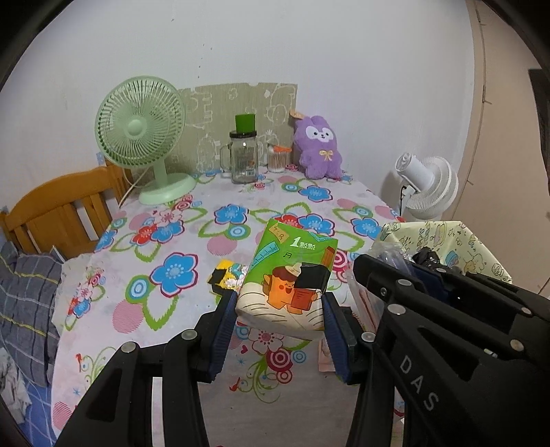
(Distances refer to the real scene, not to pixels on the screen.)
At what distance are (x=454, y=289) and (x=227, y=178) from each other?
23.35 inches

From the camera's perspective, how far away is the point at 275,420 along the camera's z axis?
15.1 cm

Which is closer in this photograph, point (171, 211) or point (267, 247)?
point (267, 247)

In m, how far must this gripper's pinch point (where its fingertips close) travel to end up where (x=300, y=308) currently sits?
0.025

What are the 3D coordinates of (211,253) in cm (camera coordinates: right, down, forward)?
(-10.8, 2.2, 33.6)

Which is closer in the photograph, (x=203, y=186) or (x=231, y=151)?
(x=231, y=151)

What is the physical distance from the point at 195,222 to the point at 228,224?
0.071 metres

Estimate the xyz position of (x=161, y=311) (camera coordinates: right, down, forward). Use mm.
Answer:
(-156, 96, 245)

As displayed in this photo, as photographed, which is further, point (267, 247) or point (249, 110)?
point (249, 110)

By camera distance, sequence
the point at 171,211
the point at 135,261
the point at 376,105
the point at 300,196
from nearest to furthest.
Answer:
the point at 135,261
the point at 171,211
the point at 300,196
the point at 376,105

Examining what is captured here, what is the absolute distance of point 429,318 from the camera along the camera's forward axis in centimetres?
6.1

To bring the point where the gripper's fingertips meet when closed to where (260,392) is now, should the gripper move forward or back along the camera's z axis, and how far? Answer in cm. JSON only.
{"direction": "forward", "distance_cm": 4.4}

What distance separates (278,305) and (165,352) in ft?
0.208

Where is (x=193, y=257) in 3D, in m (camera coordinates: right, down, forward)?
(-0.139, 0.028, 0.329)

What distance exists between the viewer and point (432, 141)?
75.1 centimetres

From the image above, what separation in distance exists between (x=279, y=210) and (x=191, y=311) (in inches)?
10.91

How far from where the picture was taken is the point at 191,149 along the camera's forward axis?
579 millimetres

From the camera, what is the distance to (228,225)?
39.9 cm

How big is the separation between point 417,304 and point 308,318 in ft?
0.189

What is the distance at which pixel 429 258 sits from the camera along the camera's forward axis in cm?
22.0

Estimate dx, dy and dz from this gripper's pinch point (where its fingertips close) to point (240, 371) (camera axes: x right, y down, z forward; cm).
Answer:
(-3.9, 10.6, 6.3)

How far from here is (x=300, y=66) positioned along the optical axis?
1.606 ft

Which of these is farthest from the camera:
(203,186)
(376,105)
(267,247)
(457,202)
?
(457,202)

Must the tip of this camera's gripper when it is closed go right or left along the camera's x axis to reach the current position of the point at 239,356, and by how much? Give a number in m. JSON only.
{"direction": "left", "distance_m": 0.042}

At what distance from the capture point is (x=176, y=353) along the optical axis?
0.206 ft

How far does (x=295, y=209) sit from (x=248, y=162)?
0.615 feet

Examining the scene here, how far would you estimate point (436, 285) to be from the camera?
87 millimetres
